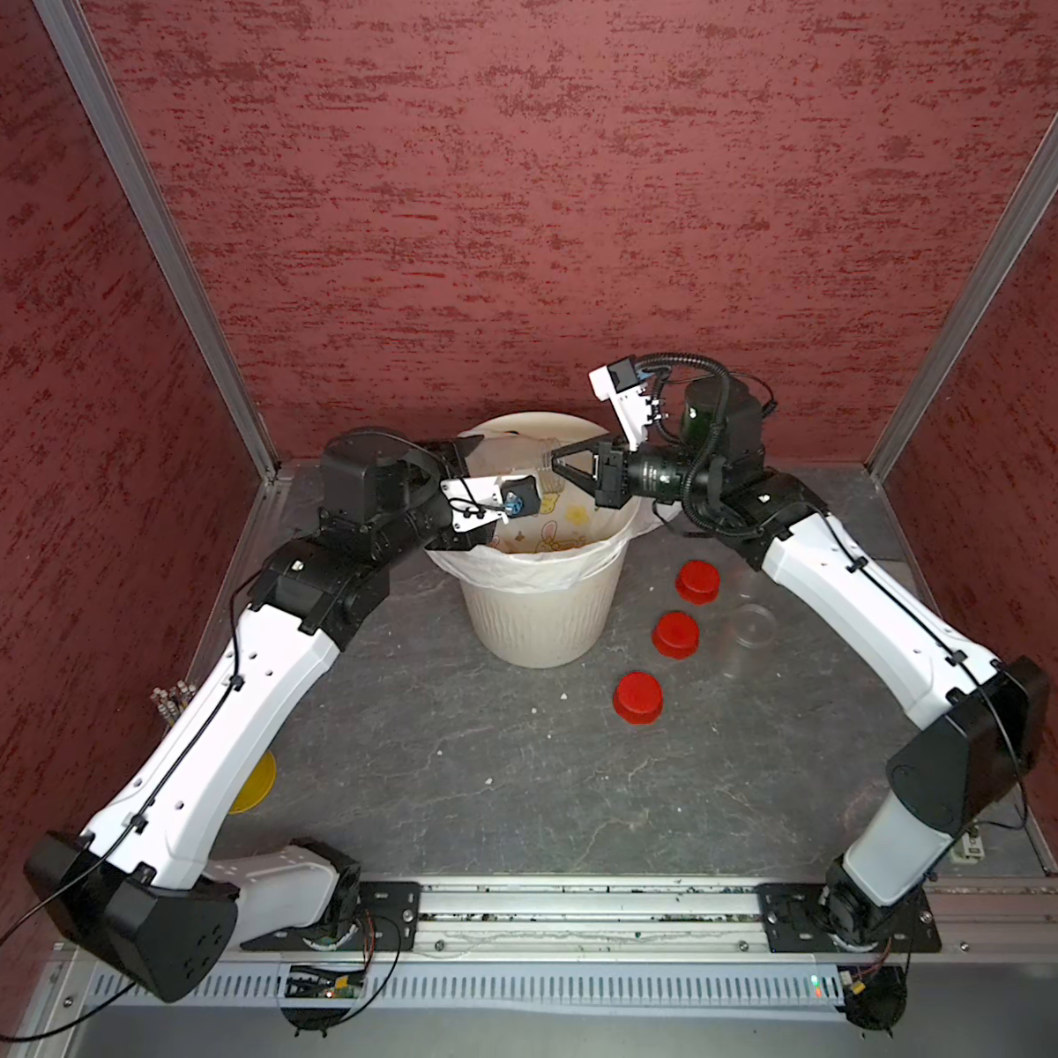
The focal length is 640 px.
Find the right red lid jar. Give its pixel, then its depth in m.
(727, 635), 1.007 m
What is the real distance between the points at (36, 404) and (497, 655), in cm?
64.9
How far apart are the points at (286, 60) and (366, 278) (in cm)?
27.8
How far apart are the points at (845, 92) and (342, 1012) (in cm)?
122.1
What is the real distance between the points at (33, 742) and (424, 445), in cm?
54.7
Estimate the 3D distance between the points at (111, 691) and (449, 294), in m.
0.723
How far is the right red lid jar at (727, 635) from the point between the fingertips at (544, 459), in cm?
48.5
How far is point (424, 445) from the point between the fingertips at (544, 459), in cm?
14.1
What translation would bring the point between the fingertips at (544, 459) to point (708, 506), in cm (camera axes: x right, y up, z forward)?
15.2, -5.5, -11.6
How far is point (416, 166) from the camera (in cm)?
84.0
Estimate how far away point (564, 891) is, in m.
0.790
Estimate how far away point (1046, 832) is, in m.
0.860
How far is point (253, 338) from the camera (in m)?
1.059
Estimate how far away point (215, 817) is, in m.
0.423
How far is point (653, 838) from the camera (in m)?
0.817
